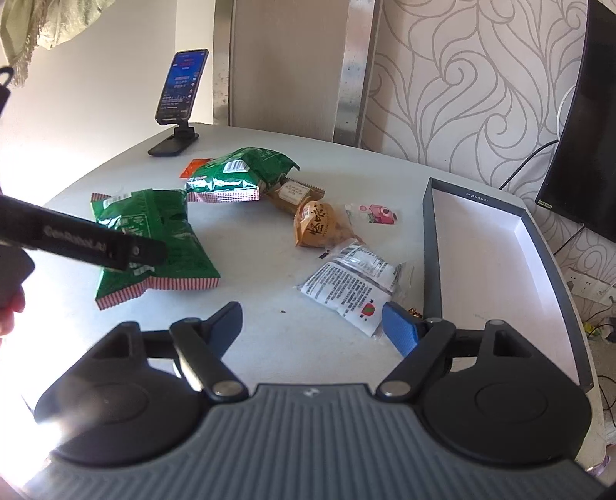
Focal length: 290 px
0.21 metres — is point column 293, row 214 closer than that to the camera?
No
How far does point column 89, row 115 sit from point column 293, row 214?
Approximately 597 millimetres
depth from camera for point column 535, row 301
Approximately 256 millimetres
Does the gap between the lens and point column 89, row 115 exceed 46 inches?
No
